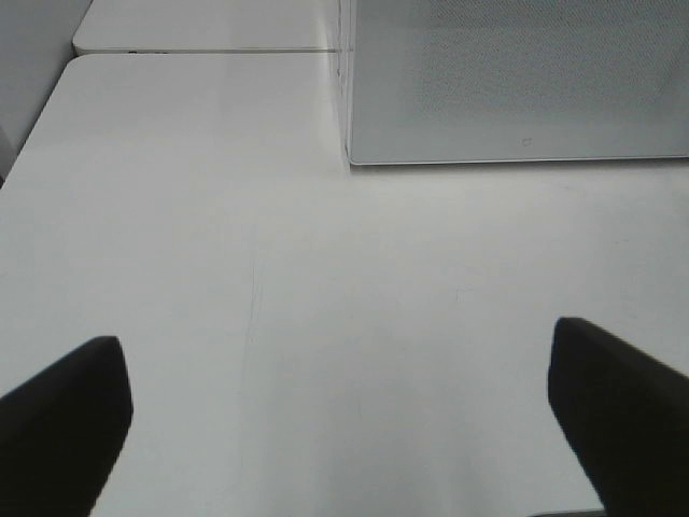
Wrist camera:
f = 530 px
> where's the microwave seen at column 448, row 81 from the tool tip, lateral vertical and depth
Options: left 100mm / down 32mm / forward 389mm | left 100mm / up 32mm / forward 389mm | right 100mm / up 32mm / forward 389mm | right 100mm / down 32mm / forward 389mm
right 100mm / up 32mm / forward 389mm
